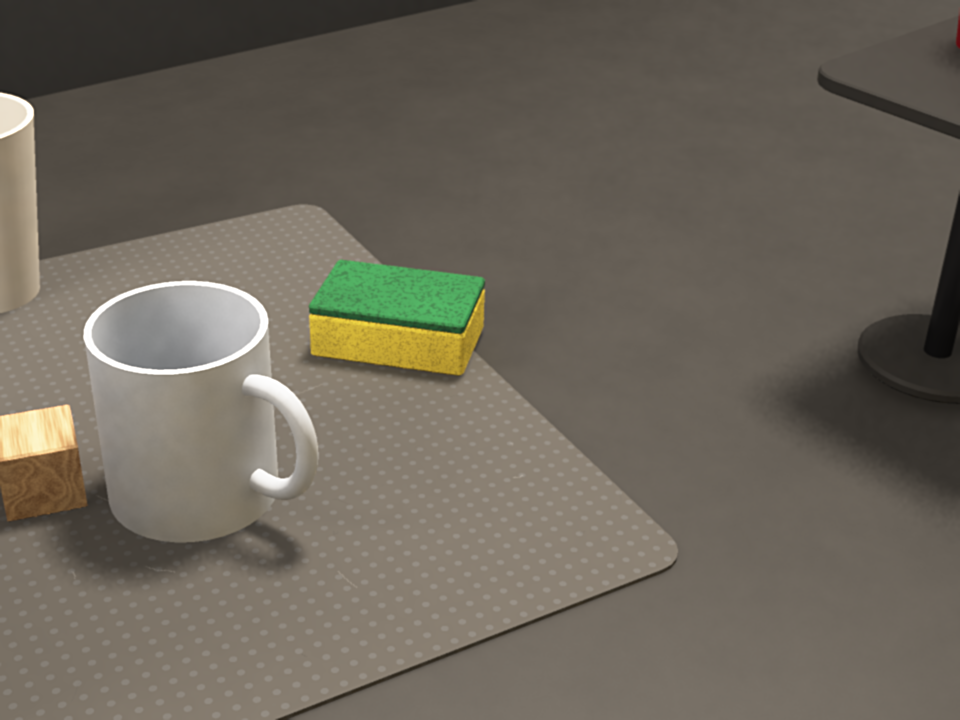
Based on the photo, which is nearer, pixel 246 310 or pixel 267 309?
pixel 246 310

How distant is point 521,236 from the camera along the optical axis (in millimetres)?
940

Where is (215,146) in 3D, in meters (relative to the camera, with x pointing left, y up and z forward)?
(0.201, 0.162, 1.054)

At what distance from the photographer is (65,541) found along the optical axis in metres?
0.66

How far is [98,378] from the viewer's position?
62.5cm

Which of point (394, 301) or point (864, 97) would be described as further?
point (394, 301)

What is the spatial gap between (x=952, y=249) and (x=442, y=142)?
1.417 ft

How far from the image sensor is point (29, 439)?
2.170ft

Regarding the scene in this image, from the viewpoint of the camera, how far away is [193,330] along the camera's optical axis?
68.9cm

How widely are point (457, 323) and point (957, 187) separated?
457 mm

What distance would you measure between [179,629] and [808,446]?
0.34 metres

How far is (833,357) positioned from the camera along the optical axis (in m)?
0.82

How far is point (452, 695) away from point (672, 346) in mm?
310

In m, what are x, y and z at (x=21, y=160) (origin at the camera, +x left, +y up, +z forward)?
(0.262, 0.114, 0.793)

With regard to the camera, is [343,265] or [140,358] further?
[343,265]

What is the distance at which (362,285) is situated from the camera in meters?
0.80

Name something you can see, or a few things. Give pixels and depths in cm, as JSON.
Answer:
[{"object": "cube", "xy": [40, 463], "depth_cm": 65.6}, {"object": "mug", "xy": [191, 420], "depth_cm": 62.2}]

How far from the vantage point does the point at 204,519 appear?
0.65 m
